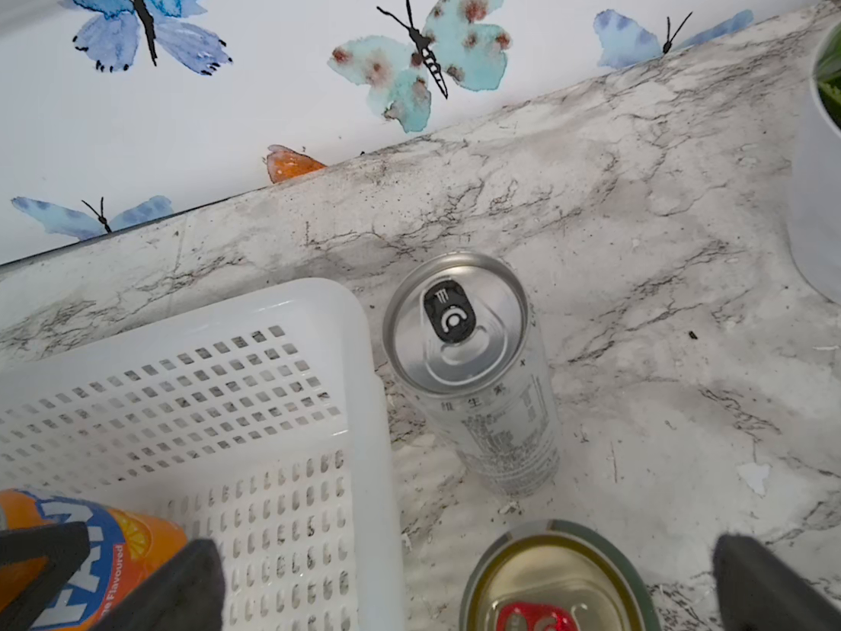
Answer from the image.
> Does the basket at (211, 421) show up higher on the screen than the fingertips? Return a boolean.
True
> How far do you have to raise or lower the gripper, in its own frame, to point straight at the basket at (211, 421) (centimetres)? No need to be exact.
down 12
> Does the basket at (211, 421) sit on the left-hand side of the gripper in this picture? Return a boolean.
True
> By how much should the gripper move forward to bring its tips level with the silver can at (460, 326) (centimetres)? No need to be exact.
9
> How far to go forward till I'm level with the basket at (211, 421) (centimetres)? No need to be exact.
17
